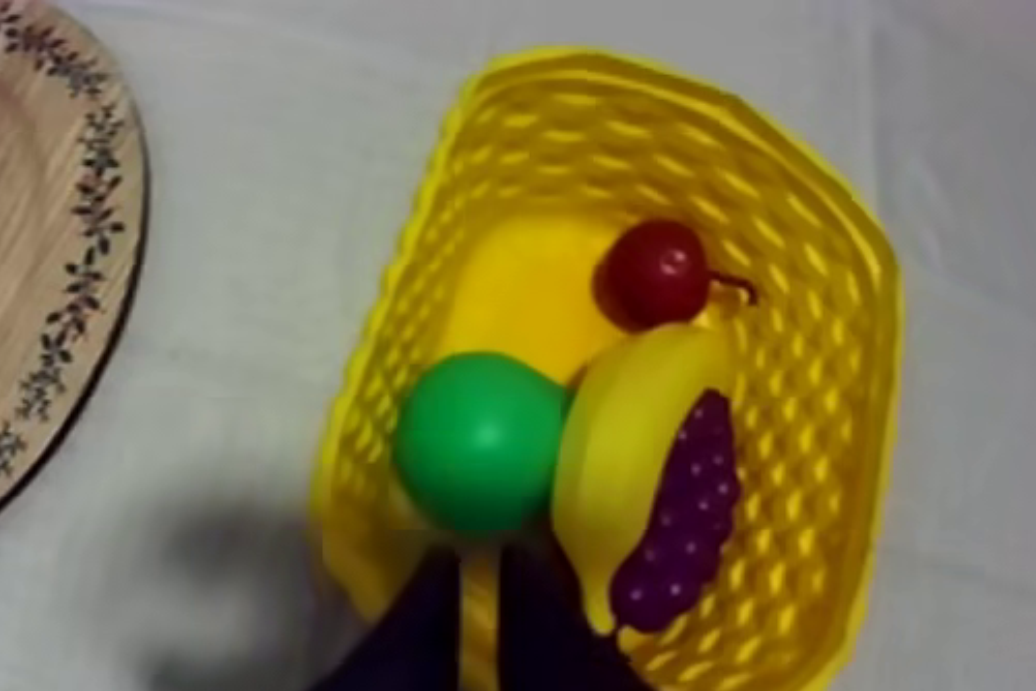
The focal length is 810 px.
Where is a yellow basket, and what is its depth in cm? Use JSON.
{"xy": [592, 143], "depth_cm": 30.2}
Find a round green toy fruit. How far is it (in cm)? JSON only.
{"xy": [480, 427], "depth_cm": 26.4}
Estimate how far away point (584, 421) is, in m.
0.270
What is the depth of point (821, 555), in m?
0.265
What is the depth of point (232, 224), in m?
0.320
